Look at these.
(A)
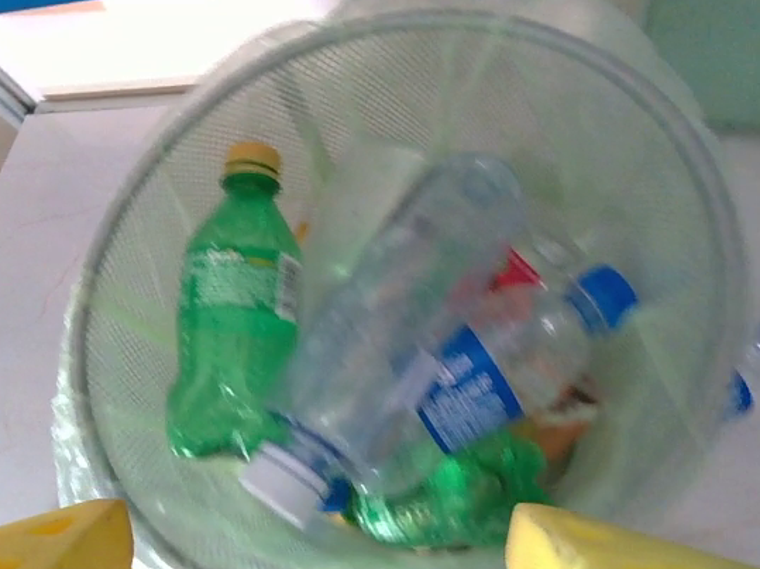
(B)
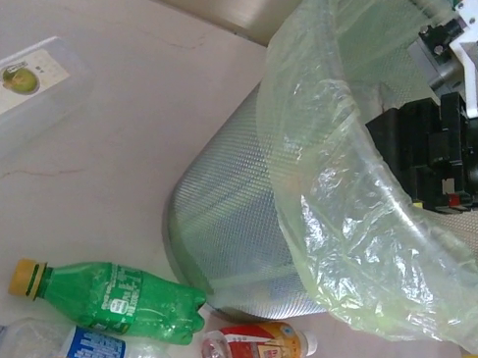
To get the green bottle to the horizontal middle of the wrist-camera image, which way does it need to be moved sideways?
right
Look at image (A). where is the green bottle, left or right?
left
